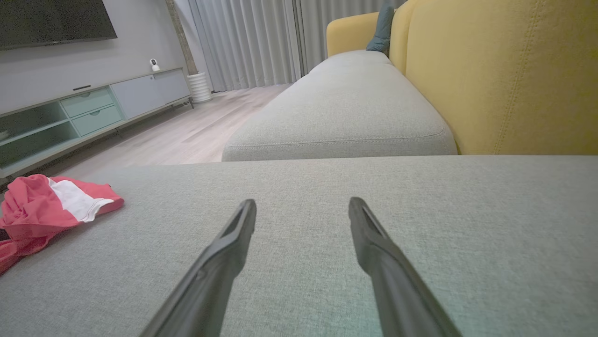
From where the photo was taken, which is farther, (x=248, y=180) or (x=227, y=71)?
(x=227, y=71)

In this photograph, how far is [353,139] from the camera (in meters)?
0.491

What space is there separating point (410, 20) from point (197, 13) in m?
3.461

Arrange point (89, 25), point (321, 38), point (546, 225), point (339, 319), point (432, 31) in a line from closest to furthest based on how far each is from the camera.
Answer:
point (339, 319) < point (546, 225) < point (432, 31) < point (89, 25) < point (321, 38)

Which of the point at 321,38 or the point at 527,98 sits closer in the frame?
the point at 527,98

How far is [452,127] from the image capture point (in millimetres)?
521

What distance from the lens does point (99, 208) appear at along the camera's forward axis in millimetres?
275

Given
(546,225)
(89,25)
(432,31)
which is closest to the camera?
(546,225)

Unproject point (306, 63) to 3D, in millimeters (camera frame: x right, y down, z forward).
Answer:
(111, -1837, 3424)

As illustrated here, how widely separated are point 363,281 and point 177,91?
320.4 centimetres

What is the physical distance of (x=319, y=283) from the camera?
156 mm

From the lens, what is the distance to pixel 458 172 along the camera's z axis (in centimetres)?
25.7

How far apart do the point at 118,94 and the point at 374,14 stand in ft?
8.254

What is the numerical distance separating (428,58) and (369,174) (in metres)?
0.728

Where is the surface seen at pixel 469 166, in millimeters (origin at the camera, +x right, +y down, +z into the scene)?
(201, -23, 266)

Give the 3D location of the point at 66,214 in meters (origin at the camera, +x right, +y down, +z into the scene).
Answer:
(-0.283, 0.033, 0.267)

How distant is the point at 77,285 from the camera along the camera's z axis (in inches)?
7.52

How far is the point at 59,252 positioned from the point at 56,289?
0.213ft

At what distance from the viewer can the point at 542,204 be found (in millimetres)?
188

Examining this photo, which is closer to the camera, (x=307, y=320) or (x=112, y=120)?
(x=307, y=320)

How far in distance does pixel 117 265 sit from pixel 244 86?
4.078 metres

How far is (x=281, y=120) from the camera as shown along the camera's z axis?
0.589 metres

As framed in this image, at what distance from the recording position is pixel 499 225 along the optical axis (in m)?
0.174
